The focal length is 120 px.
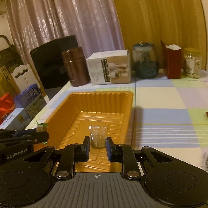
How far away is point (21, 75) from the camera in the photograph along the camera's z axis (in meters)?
1.122

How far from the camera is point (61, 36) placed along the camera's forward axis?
4.395 ft

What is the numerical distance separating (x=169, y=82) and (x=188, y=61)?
0.156m

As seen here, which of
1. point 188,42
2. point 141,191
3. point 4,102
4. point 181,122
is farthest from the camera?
point 4,102

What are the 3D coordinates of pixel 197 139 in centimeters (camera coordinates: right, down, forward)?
(23.2, 8.1, 21.6)

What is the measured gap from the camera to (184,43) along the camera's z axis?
1.555 feet

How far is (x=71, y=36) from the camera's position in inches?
33.52

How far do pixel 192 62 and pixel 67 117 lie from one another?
58.0 cm

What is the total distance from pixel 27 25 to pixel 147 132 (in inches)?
82.77

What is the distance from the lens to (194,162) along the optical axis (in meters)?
0.175

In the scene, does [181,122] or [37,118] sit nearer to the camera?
[181,122]

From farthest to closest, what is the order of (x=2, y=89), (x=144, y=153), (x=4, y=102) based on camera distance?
(x=2, y=89)
(x=4, y=102)
(x=144, y=153)

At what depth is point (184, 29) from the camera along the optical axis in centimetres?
42.7

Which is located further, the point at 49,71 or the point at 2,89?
the point at 2,89

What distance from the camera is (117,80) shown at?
1.733 feet

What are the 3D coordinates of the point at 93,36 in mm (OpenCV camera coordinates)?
(-123, -854, 1336)

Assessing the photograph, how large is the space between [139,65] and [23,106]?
78.6cm

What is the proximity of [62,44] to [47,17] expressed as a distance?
1.034 m

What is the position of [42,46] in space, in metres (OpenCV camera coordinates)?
(-0.448, -0.435, 0.721)

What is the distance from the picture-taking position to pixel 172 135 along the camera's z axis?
0.251 m

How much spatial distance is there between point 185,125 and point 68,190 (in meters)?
0.323

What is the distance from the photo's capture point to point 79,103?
0.397 metres

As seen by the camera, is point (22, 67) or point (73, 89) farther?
point (22, 67)
